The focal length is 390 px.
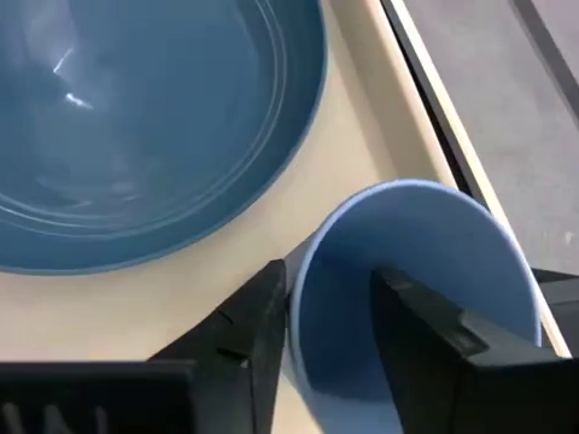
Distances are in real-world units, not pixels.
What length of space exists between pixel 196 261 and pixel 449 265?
0.132 metres

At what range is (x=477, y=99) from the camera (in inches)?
46.90

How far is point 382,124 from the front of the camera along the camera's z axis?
0.228 metres

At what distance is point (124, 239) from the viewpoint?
18.6 cm

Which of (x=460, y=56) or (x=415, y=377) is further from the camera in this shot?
(x=460, y=56)

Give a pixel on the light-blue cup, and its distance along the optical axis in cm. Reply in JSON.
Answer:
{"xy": [452, 247], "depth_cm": 12.2}

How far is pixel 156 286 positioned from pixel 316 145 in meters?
0.118

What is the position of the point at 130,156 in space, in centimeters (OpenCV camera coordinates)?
(-8.5, -3.3, 21.2)

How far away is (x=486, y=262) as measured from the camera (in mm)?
114

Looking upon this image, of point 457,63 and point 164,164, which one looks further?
point 457,63

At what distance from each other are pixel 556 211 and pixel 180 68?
1.255 metres

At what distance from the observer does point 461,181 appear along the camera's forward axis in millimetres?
222

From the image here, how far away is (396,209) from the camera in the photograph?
0.404 ft

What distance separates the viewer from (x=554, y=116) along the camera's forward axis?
3.982ft

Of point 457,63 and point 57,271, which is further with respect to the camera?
point 457,63

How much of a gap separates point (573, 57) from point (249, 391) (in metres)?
1.635

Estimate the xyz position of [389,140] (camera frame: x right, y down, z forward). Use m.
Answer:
(0.058, -0.045, 0.227)

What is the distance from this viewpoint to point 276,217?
219mm
